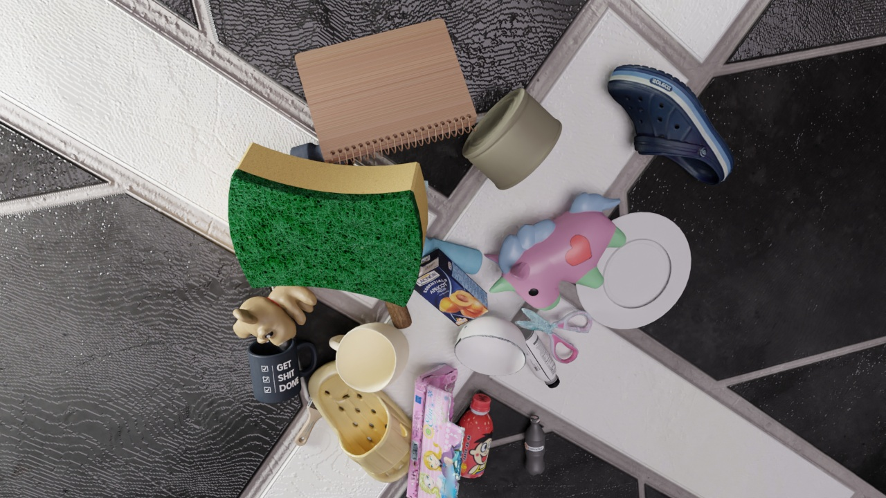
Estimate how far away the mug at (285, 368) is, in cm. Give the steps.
Endpoints: (249, 365), (316, 365)
Actual size ~ 10.3 cm
Size in the image = 316 - 249 = 67 px
Focal length ~ 640 px
Depth = focal length * actual size / size in the image = 640 * 10.3 / 67 = 98.4 cm
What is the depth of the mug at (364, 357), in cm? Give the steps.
Endpoints: (330, 346), (409, 346)
Actual size ~ 12.0 cm
Size in the image = 409 - 330 = 79 px
Depth = focal length * actual size / size in the image = 640 * 12.0 / 79 = 97.2 cm
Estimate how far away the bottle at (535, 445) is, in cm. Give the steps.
Endpoints: (534, 414), (534, 475)
Actual size ~ 10.8 cm
Size in the image = 475 - 414 = 61 px
Depth = focal length * actual size / size in the image = 640 * 10.8 / 61 = 113.3 cm
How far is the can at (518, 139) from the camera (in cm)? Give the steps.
Endpoints: (542, 106), (480, 172)
Actual size ~ 12.7 cm
Size in the image = sqrt((542 - 480)**2 + (172 - 106)**2) = 91 px
Depth = focal length * actual size / size in the image = 640 * 12.7 / 91 = 89.3 cm
